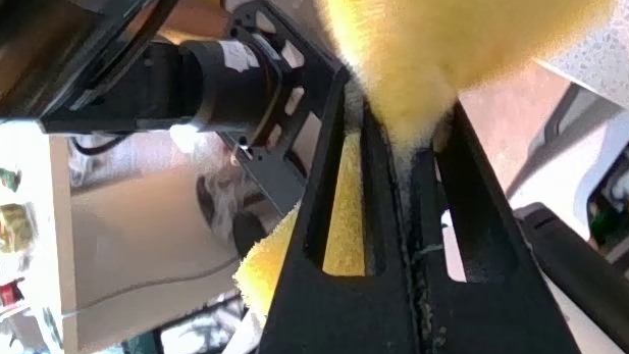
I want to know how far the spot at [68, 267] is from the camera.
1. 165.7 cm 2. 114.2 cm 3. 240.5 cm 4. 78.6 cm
1
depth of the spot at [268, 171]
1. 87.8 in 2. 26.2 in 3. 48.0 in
2
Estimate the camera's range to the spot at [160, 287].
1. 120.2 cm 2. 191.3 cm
2
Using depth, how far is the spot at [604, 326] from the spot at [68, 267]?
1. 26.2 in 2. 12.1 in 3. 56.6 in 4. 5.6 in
3
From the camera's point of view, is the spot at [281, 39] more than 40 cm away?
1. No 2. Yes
2
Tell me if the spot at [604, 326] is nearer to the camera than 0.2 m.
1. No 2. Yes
1
